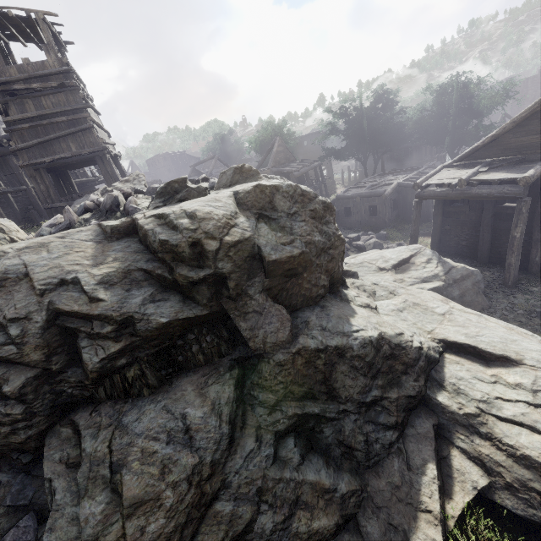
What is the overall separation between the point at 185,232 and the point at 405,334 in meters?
5.83

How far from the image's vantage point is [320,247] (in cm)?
759

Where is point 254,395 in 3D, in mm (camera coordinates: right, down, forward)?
(-346, 2758, 5984)

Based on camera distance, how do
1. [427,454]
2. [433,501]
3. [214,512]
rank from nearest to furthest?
[214,512], [433,501], [427,454]

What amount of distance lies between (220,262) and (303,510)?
16.0ft

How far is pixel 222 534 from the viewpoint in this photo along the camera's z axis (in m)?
4.45

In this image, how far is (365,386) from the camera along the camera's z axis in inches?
245

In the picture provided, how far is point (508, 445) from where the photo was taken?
210 inches

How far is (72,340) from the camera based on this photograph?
574cm

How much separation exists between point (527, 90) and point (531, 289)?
6813 centimetres

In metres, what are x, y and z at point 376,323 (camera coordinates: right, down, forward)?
(2.71, 1.35, 6.90)

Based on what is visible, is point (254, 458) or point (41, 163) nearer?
point (254, 458)

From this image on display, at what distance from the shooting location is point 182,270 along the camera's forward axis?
564cm

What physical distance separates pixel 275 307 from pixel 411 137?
1494 inches

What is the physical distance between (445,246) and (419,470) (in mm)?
14202

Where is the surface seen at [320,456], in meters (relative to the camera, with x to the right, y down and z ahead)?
(1.07, 3.96, 5.75)

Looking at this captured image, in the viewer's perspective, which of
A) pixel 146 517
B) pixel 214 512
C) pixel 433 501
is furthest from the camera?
pixel 433 501

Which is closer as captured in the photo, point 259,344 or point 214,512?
point 214,512

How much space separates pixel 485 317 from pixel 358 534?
7.22 metres

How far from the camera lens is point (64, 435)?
544cm

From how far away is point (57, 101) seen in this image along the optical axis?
1260cm

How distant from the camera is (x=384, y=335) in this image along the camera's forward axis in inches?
256

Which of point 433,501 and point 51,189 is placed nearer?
point 433,501
